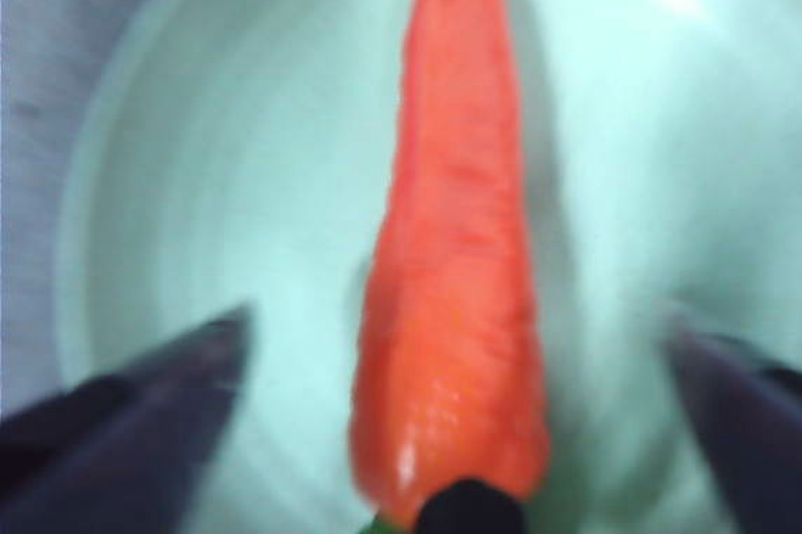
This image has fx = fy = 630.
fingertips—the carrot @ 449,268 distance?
15mm
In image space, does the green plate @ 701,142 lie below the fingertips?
no
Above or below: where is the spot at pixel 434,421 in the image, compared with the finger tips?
below
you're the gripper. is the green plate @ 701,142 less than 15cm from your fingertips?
yes
